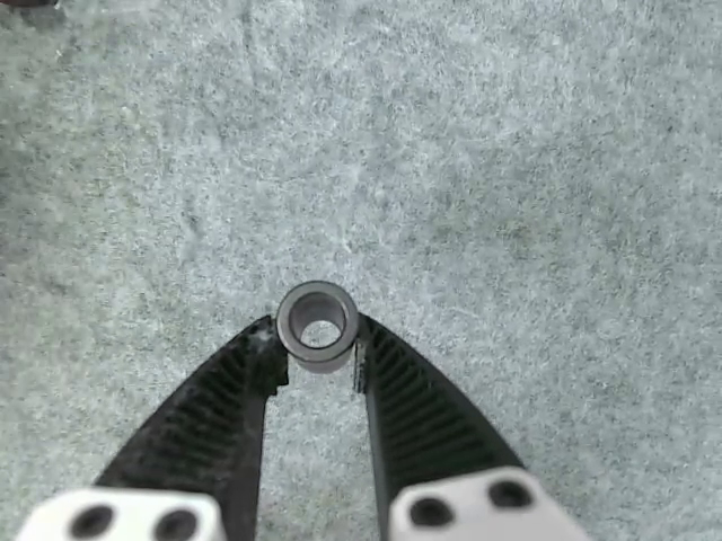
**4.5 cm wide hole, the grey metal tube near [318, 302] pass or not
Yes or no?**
Yes.

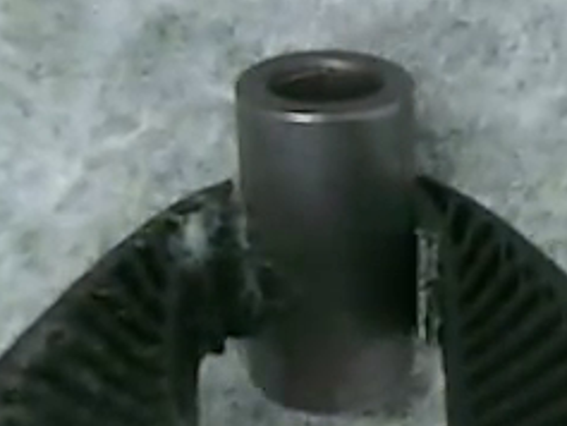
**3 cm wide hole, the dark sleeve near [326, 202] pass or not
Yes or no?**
Yes.

